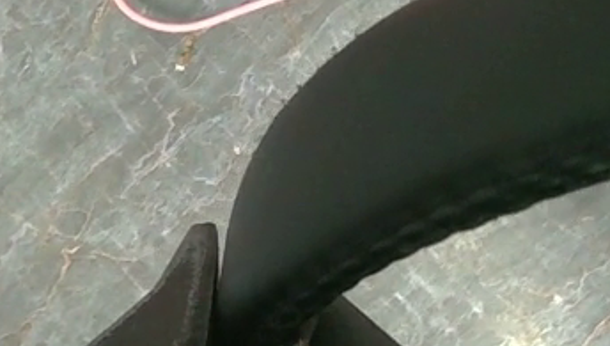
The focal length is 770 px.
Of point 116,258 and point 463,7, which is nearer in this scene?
point 463,7

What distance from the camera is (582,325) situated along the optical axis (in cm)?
34.8

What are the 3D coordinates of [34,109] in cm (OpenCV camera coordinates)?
(-14.9, -3.5, 41.2)

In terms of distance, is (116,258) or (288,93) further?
(116,258)

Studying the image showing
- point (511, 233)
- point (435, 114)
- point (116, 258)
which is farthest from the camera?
point (116, 258)

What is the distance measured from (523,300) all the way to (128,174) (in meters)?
0.206

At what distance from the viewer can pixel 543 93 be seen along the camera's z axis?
7.2cm

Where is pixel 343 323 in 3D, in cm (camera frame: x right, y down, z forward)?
(0.5, 1.9, 10.0)

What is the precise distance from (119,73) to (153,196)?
0.217ft

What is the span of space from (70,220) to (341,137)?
36.2 centimetres

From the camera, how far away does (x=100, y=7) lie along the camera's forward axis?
0.386 metres

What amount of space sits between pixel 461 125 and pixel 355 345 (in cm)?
3.2

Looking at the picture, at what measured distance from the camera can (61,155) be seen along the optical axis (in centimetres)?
41.3

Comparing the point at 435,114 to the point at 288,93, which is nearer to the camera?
the point at 435,114

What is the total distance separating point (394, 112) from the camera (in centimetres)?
8.1

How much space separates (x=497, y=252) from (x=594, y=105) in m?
0.293

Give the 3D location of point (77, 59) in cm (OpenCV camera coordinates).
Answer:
(-12.1, -6.0, 39.7)

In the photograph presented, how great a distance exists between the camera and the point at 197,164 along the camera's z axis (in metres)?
0.388

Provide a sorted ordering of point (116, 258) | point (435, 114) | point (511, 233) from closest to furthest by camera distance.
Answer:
point (435, 114)
point (511, 233)
point (116, 258)

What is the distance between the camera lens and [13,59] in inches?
16.11

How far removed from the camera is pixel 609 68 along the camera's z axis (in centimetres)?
7.0

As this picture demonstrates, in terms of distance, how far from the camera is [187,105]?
0.383 metres
